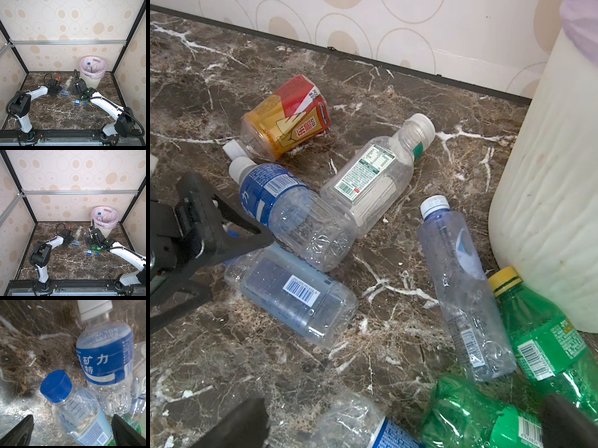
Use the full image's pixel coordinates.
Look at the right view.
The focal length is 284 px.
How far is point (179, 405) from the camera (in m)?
0.277
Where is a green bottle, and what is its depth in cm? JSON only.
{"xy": [485, 433], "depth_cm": 22.6}
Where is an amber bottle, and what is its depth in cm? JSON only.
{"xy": [284, 118], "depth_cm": 34.3}
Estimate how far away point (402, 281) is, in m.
0.326
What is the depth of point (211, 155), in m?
0.385
